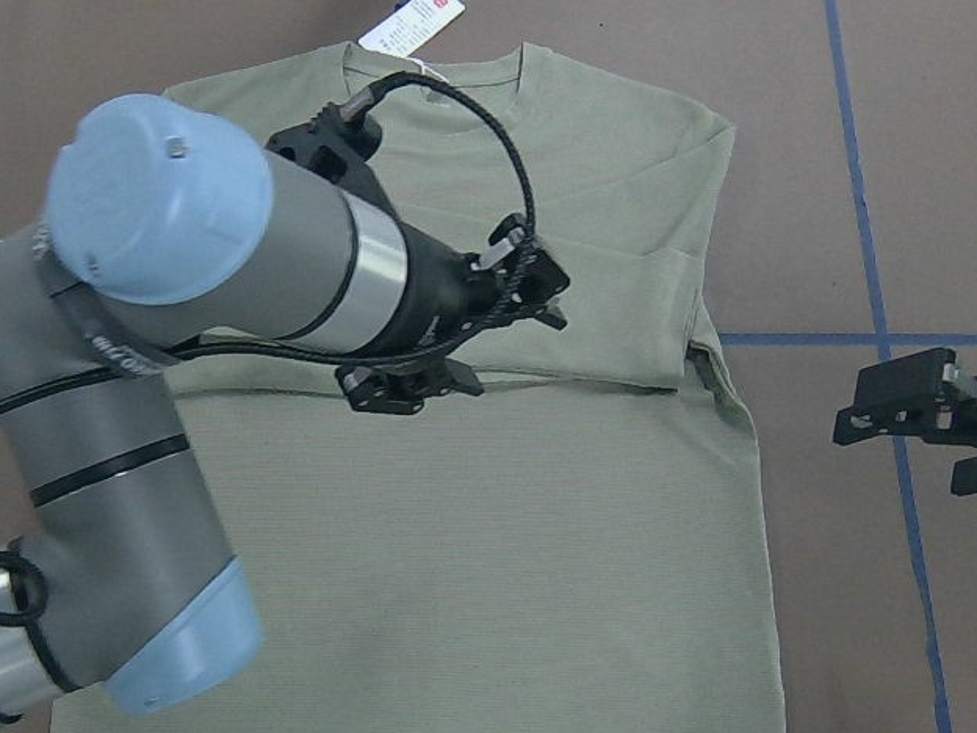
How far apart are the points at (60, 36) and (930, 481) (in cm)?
84.7
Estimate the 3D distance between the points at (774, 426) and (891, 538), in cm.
12.3
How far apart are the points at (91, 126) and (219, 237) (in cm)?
6.4
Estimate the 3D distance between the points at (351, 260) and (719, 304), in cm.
52.2
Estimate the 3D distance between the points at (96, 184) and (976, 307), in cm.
77.5
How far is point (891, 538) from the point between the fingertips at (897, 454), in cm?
19.2
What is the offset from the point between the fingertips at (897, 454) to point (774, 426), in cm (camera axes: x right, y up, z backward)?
-1.2, 2.5, -20.1
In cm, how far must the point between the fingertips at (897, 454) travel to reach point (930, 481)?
21.1
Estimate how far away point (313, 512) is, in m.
0.844
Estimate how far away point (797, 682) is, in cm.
79.9
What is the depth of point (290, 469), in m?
0.856
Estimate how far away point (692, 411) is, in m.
0.877
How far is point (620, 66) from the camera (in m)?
0.999
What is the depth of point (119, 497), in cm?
47.2
